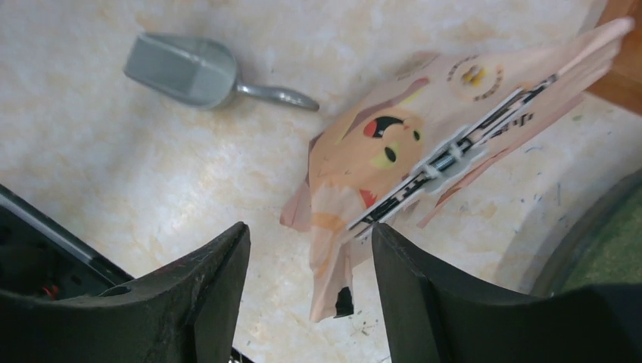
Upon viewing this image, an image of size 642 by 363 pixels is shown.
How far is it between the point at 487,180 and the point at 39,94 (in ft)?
1.843

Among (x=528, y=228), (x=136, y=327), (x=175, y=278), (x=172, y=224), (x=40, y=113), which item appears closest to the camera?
(x=136, y=327)

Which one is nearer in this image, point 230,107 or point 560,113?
point 560,113

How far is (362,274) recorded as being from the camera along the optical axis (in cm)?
36.0

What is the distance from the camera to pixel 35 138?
1.353 feet

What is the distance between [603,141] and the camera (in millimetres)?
353

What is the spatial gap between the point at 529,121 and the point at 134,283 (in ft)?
0.918

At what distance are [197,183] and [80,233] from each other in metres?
0.158

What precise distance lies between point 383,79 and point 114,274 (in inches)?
15.38

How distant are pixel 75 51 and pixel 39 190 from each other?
0.184 m

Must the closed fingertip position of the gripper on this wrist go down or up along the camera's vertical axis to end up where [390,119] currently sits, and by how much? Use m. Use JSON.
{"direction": "up", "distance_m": 0.073}

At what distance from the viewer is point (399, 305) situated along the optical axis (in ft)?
0.336

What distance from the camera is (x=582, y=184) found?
0.350 metres

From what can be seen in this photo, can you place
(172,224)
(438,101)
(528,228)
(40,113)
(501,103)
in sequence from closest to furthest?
(501,103) < (438,101) < (528,228) < (172,224) < (40,113)

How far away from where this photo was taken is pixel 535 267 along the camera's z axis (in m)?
0.345

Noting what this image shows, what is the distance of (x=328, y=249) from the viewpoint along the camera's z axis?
0.259m

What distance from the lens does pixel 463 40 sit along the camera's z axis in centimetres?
37.8

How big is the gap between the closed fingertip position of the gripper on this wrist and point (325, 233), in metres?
0.121

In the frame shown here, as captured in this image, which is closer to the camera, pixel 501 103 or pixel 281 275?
pixel 501 103

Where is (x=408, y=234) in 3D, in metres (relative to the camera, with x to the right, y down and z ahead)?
(0.096, 0.056, 0.360)

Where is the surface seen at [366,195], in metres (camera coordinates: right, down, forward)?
(0.036, 0.010, 0.267)

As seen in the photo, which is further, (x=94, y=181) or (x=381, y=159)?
(x=94, y=181)

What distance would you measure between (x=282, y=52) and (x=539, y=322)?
1.317ft

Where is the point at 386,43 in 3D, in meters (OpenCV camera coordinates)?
(0.077, -0.166, 0.386)

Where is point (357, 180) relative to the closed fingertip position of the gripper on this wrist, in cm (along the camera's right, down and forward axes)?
(3.4, -2.3, 11.8)

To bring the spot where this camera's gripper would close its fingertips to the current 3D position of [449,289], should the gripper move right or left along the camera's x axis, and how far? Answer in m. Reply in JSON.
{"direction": "right", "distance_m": 0.033}

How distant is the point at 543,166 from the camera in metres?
0.355
